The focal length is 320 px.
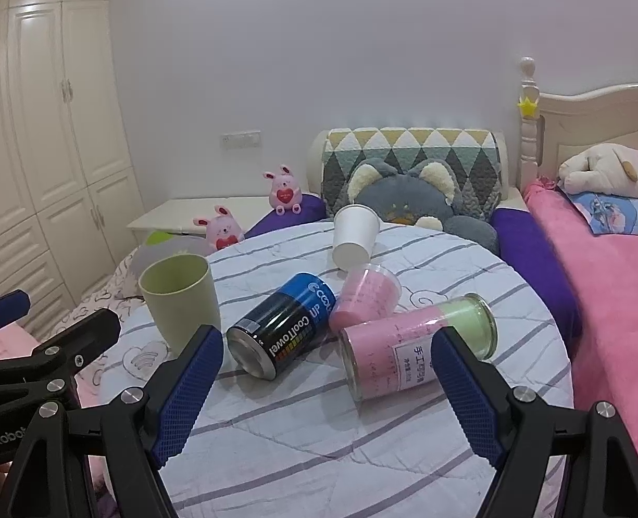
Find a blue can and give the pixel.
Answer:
(284, 332)

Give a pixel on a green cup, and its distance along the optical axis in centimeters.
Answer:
[179,301], 27.7 centimeters

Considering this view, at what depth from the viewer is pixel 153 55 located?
4.507ft

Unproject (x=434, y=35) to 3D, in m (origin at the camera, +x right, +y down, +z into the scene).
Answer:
(0.429, -0.832, 0.928)

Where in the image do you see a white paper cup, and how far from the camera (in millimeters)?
[354,235], 439 millimeters

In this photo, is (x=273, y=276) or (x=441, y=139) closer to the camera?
(x=273, y=276)

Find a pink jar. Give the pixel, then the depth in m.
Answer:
(413, 346), 0.239 m

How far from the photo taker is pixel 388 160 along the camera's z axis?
3.545 ft

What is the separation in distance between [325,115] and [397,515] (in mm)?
1356

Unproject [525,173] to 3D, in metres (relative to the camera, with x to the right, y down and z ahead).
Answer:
(0.799, -0.324, 1.026)

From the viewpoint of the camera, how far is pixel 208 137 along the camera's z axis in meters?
1.541

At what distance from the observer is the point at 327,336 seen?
1.132 ft

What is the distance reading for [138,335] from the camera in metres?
0.365

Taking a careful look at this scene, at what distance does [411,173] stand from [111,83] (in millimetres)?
1930

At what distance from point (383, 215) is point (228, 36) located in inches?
44.06

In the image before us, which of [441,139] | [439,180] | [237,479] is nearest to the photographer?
[237,479]

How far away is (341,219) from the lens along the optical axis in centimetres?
47.4

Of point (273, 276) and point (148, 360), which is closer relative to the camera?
point (148, 360)

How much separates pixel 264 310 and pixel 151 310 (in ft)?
0.382

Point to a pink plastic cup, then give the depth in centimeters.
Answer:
(366, 298), 31.2 centimeters

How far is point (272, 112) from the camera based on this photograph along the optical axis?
135.0 cm

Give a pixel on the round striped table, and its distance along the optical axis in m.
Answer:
(330, 451), 0.221 m

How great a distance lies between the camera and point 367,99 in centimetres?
116.9
